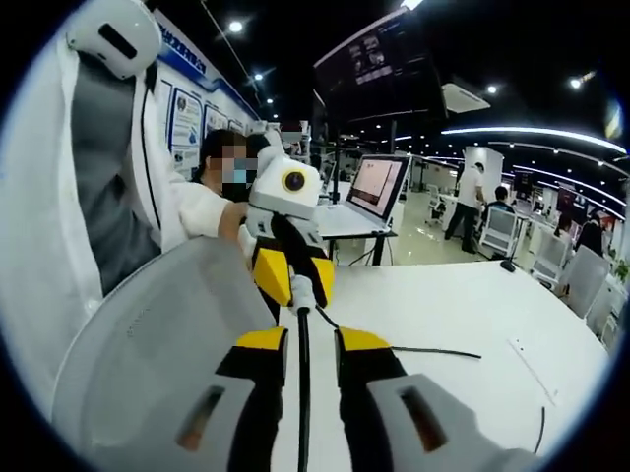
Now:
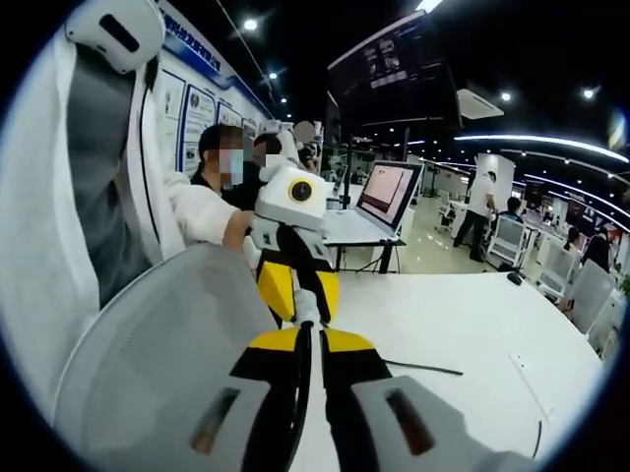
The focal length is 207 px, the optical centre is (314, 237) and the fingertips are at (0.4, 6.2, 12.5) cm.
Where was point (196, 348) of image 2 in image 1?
[195, 339]
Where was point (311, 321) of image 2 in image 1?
[307, 307]
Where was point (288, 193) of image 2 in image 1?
[282, 183]
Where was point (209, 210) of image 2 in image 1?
[203, 204]
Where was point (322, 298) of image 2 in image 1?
[318, 283]
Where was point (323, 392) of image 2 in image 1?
[337, 391]
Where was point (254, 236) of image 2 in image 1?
[249, 225]
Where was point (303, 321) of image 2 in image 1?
[299, 307]
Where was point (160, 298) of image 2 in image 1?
[159, 290]
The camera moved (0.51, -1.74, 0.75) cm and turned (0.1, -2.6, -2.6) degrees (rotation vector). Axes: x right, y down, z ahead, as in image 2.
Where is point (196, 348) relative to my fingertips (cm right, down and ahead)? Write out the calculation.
Match in image 1: (195, 339)
Lens distortion: too large to triangulate
Depth by eye ≈ 21.1 cm
Right of the camera ≈ -15.6 cm
Down from the camera ≈ 14.7 cm
Offset = (right, down, depth) - fingertips = (-15.6, 14.7, 21.1) - (0.4, 6.2, 12.5) = (-16.0, 8.5, 8.6) cm
Would the fingertips close on that exact spot? no
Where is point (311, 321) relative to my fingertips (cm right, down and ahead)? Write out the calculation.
Match in image 1: (307, 307)
Lens distortion: too large to triangulate
Depth by eye ≈ 13.9 cm
Right of the camera ≈ -0.2 cm
Down from the camera ≈ 6.0 cm
Offset = (right, down, depth) - fingertips = (-0.2, 6.0, 13.9) - (0.4, 6.2, 12.5) = (-0.6, -0.2, 1.4) cm
Would the fingertips close on that exact spot? maybe
